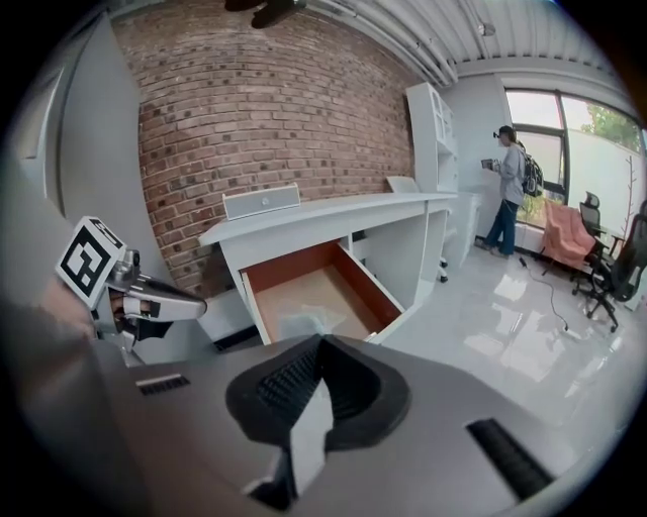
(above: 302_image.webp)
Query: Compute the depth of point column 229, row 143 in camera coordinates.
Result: 0.564 meters
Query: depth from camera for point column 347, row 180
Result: 1.002 meters
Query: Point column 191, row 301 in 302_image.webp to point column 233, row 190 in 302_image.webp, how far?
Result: 0.702 meters
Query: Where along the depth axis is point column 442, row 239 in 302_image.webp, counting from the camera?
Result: 0.887 meters
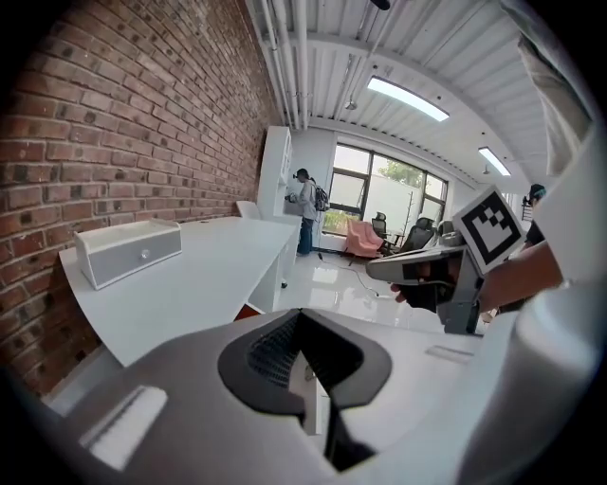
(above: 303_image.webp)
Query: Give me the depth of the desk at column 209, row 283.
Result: 0.244 meters
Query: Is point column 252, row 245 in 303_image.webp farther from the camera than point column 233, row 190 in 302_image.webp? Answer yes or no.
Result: No
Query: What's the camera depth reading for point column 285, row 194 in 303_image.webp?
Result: 2.410 meters
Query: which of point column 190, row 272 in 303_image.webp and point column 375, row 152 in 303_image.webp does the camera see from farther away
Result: Point column 375, row 152 in 303_image.webp
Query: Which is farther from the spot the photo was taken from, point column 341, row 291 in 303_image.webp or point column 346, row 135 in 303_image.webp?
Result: Point column 346, row 135 in 303_image.webp
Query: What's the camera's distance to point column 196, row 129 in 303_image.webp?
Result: 0.579 meters
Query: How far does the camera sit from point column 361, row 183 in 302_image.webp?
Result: 1.080 meters
